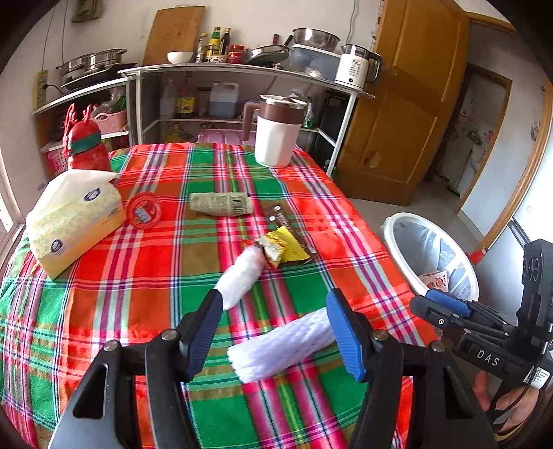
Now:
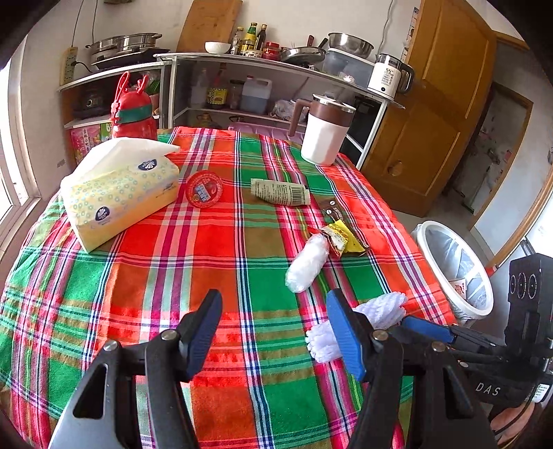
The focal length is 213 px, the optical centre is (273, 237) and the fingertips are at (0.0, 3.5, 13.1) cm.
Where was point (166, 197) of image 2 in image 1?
[112, 223]
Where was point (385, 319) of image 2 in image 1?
[320, 338]
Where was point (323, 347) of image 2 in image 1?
[253, 365]
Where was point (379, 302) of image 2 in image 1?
[315, 317]
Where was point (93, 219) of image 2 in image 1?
[49, 251]
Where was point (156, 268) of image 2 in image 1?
[103, 292]
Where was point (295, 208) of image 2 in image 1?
[237, 218]
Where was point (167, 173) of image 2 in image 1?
[108, 200]
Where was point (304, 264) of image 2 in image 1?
[232, 280]
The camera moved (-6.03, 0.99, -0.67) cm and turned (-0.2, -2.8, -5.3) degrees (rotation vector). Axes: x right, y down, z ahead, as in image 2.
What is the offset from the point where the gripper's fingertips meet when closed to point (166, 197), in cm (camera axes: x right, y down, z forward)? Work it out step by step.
Same point in image 1: (112, 223)
Lens distortion: too large to triangulate
Estimated depth: about 22.5 cm
Right of the camera: about -12.6 cm
Down from the camera: about -4.7 cm
Offset = (right, down, depth) - fingertips = (-12.6, -4.7, 22.5) - (0.0, 3.5, 13.1) = (-12.6, -8.2, 9.4) cm
Would the fingertips close on that exact spot? no
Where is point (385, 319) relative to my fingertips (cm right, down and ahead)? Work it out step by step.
Same point in image 1: (320, 338)
Lens distortion: too large to triangulate
Estimated depth: about 15.9 cm
Right of the camera: about 9.9 cm
Down from the camera: about 7.3 cm
Offset = (right, down, depth) - fingertips = (9.9, 7.3, 15.9) - (0.0, 3.5, 13.1) = (9.9, 3.8, 2.8) cm
Would the fingertips close on that exact spot? no
